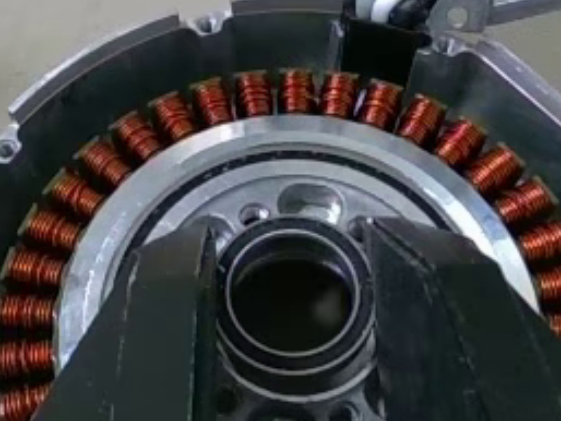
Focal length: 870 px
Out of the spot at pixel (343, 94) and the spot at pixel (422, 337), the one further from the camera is the spot at pixel (343, 94).
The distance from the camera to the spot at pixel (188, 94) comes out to 0.121 m.
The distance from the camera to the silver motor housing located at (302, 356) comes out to 0.103 m.
